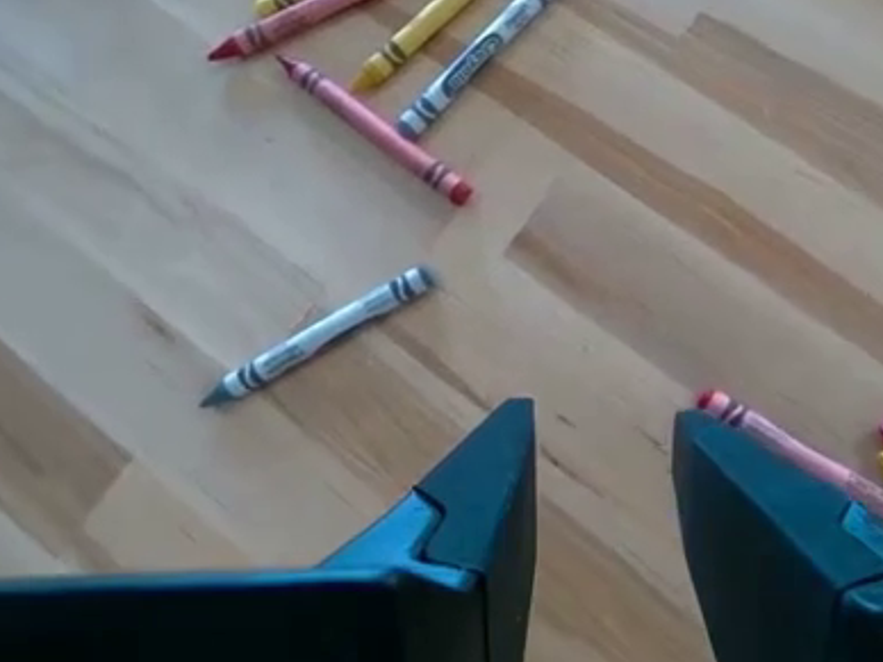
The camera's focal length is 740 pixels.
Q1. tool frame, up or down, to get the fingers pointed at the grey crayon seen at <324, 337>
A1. down

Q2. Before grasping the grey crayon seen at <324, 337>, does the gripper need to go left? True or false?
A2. true

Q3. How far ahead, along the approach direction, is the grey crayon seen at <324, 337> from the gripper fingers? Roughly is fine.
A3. 138 mm

